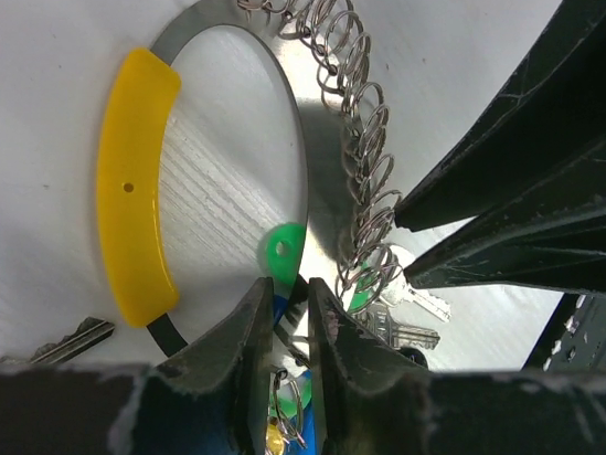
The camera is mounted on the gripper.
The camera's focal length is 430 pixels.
Q: I'd like to know which is nearer the camera: the green tag seen at (286, 253) or the spot at pixel (465, 337). Tell me briefly.
A: The green tag seen at (286, 253) is closest.
Q: Where along the depth axis is the spot at pixel (303, 200), counting from the camera, in centimeters? Tell me briefly.
A: The depth is 15.8cm.
Q: how far is the spot at pixel (595, 335) from the green tag seen at (286, 253) in real life
I need it in centimeters. Tell me briefly.
A: Just about 22.1cm.
Q: Relative to the camera, is the spot at pixel (474, 170) nearer than the spot at pixel (595, 335)? (yes/no)
A: yes
Q: what's the real distance the spot at pixel (152, 159) to the spot at pixel (465, 337)
I need it in centimeters. Tell me briefly.
A: I get 16.4cm.
Q: Judging from the image, how far is the spot at pixel (603, 83) from the spot at pixel (19, 356), in centimeters? Tell me briefly.
A: approx 16.2cm
Q: Is the spot at pixel (19, 356) set back farther from the camera than the spot at pixel (603, 83)? (yes/no)
A: yes
